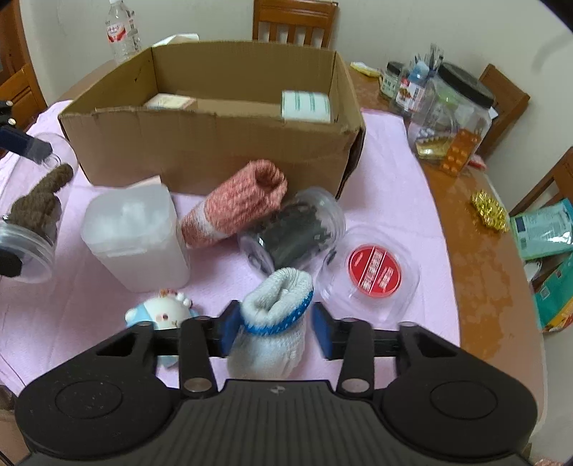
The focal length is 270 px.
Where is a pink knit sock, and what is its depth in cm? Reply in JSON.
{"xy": [255, 191], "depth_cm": 17.7}
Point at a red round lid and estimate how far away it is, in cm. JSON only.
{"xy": [375, 271], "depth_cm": 19.1}
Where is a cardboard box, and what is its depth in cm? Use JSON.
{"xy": [124, 143], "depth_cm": 20.5}
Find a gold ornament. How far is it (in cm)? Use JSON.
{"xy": [492, 214], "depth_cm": 29.0}
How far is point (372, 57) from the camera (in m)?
1.04
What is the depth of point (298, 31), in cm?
97.6
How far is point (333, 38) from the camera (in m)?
0.99
